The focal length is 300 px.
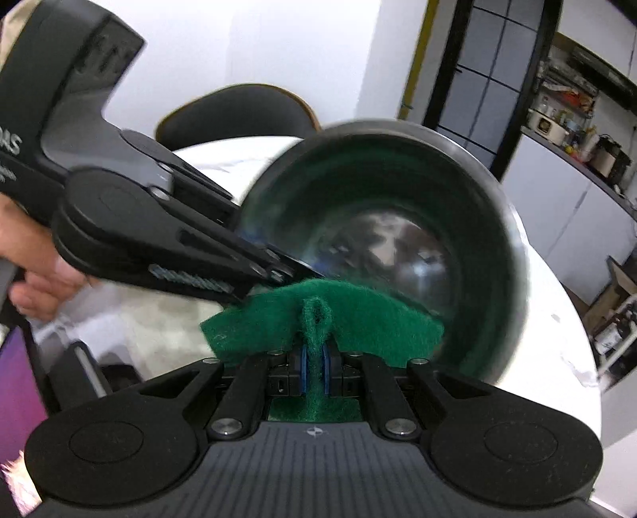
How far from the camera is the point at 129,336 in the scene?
0.521ft

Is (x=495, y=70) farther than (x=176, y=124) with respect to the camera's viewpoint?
Yes

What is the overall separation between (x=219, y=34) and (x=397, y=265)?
2.917ft

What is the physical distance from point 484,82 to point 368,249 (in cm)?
216.0

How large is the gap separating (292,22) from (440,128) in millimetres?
1724

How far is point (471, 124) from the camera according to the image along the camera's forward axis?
5.600ft

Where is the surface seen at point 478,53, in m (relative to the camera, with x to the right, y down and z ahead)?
(1.117, -1.482, 1.374)

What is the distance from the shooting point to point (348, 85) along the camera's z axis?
1.822 ft

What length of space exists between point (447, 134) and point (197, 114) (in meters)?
1.855

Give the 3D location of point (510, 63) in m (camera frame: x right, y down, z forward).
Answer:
(1.310, -1.384, 1.273)

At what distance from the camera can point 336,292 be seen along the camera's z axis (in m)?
0.136

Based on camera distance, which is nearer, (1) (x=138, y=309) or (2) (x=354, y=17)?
(1) (x=138, y=309)

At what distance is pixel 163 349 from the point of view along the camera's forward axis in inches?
6.24

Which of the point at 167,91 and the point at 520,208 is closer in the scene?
the point at 167,91

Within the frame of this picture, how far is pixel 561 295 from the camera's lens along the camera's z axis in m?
0.264

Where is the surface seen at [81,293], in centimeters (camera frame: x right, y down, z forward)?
(-17.4, 1.6, 17.2)

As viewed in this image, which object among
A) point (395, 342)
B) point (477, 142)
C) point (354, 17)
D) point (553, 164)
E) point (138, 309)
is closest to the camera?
point (395, 342)

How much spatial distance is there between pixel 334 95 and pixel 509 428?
69.3 centimetres

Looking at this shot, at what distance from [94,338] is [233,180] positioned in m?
0.217

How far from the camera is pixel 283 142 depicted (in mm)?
402

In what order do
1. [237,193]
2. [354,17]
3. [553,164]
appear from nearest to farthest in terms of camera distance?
1. [237,193]
2. [354,17]
3. [553,164]

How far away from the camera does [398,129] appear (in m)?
0.117

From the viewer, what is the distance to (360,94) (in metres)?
0.563
